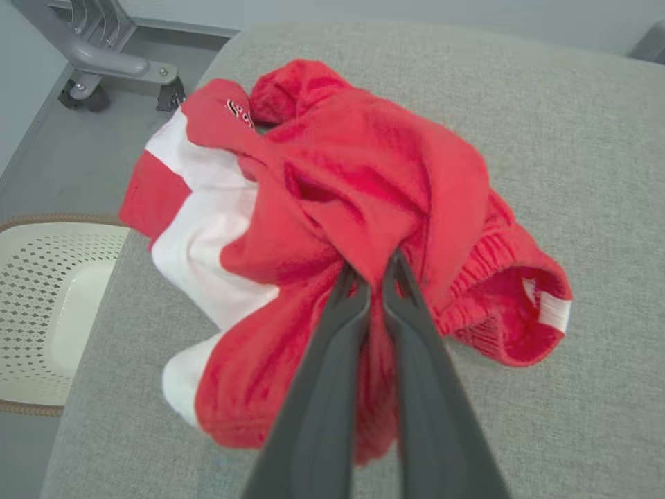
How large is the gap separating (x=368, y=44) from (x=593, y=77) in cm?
18.2

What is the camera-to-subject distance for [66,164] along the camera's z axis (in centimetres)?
70.8

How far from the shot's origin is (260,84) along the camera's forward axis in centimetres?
22.9

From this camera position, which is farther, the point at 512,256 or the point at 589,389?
the point at 589,389

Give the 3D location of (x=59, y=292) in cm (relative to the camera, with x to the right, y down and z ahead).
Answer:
(-46.2, 7.2, 60.6)

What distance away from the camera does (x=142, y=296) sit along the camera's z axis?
0.761 feet

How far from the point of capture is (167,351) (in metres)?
0.213

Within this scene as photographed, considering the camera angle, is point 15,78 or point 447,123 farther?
point 15,78

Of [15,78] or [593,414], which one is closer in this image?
[593,414]

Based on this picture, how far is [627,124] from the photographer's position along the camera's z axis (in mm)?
219

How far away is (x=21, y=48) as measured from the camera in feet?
1.873

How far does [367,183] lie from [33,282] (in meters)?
0.647

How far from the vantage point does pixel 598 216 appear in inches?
7.78

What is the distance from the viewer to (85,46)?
25.32 inches

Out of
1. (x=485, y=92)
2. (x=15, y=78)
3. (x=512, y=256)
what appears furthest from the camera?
(x=15, y=78)

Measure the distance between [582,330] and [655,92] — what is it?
0.207 m

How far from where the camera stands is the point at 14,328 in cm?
54.1

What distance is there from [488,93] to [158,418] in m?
0.306

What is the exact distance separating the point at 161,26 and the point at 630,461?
934mm

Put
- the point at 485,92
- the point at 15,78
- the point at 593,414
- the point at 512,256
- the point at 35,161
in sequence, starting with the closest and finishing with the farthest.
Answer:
the point at 512,256, the point at 593,414, the point at 485,92, the point at 15,78, the point at 35,161

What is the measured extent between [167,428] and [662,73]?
0.438 m

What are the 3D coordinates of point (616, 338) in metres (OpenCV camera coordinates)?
(0.161, 0.051, 0.176)

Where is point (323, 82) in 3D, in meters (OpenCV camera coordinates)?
(-0.006, -0.104, 0.208)
